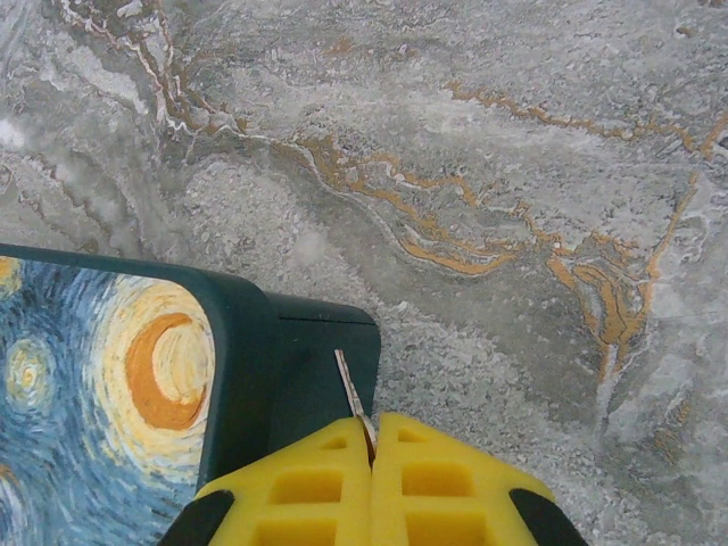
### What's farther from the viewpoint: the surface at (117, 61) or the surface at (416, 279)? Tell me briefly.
The surface at (117, 61) is the more distant one.

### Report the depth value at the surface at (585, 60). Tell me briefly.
The surface at (585, 60) sits about 127 mm away.

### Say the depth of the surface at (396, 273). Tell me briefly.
The surface at (396, 273) sits about 141 mm away.

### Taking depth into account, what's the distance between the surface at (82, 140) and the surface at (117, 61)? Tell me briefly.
Roughly 41 mm in a straight line.

